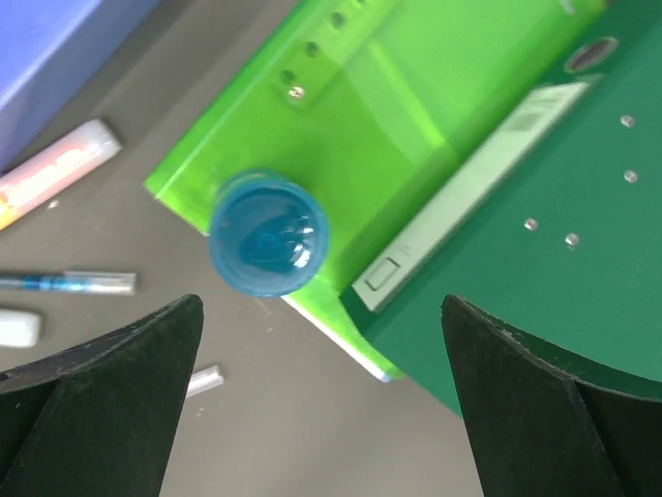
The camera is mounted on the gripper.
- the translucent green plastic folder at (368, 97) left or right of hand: right
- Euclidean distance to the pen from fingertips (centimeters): 19.4
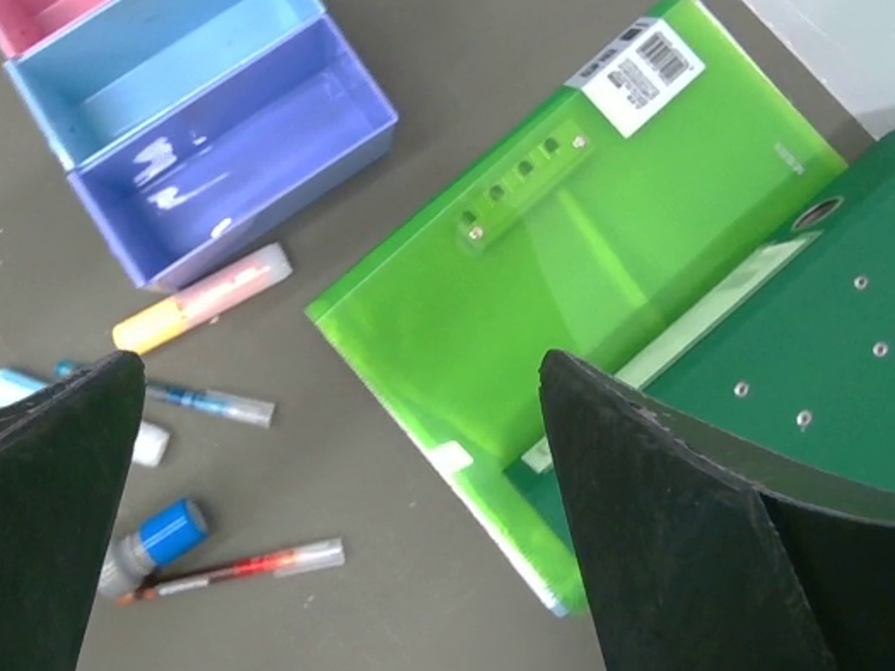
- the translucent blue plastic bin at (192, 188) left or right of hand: left
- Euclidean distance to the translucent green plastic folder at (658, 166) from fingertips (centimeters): 34.6
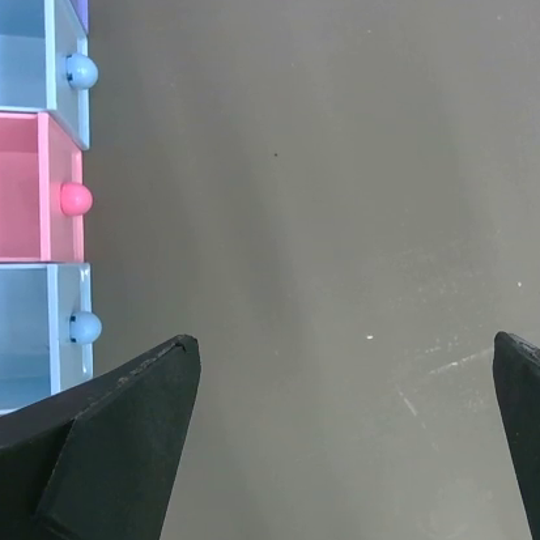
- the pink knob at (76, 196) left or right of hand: left
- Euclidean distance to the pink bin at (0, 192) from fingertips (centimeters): 27.5
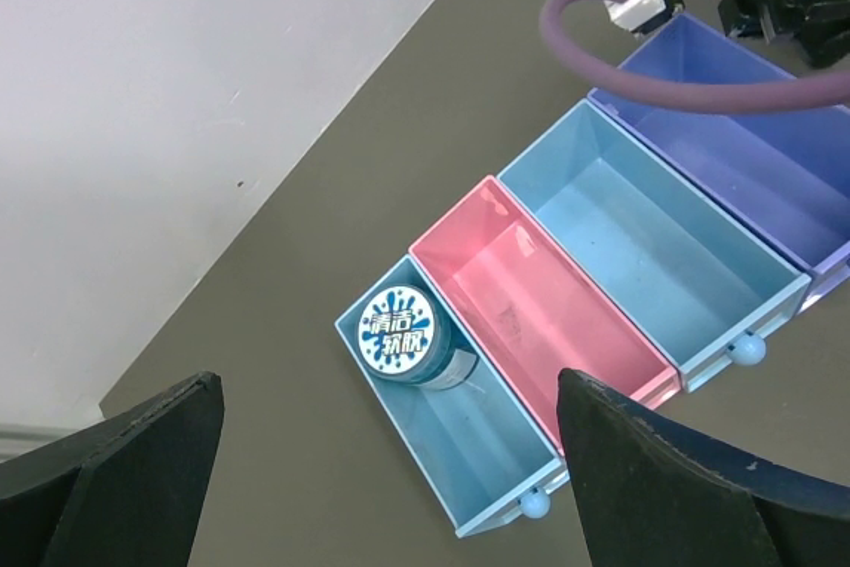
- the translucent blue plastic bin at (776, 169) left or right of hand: right
